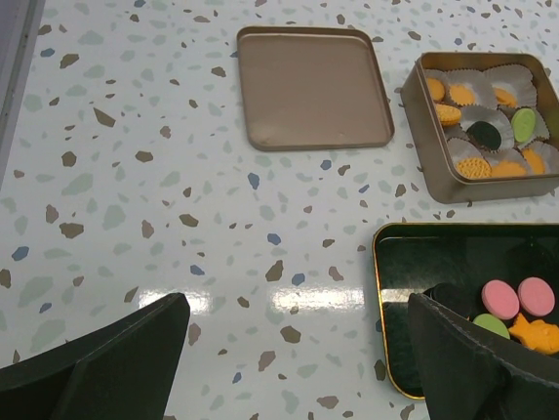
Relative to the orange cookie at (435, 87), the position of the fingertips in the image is lower.
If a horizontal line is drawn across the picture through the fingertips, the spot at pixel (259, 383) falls below it.
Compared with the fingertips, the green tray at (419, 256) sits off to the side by 13 cm to the right.
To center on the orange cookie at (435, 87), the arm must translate right.
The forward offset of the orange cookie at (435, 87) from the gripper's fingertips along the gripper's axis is 40 cm.
